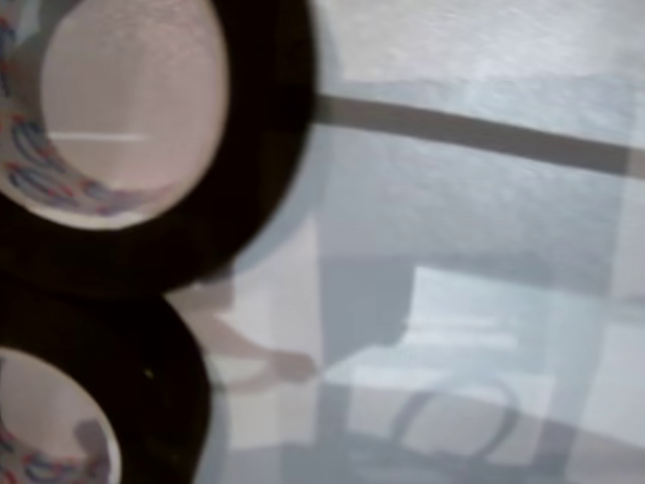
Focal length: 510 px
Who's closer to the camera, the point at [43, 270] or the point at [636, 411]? The point at [43, 270] is nearer the lens.
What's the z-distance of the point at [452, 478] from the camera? The camera is 10.8cm from the point at [452, 478].
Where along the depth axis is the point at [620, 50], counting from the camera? Depth: 8.1cm.
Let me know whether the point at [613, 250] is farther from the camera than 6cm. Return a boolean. true
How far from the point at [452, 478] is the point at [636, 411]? Around 3.7cm, point to point.
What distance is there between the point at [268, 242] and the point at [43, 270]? 3.9cm or so.
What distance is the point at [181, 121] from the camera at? Somewhere near 8.6cm.
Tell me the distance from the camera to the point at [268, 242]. 9.2cm or so.
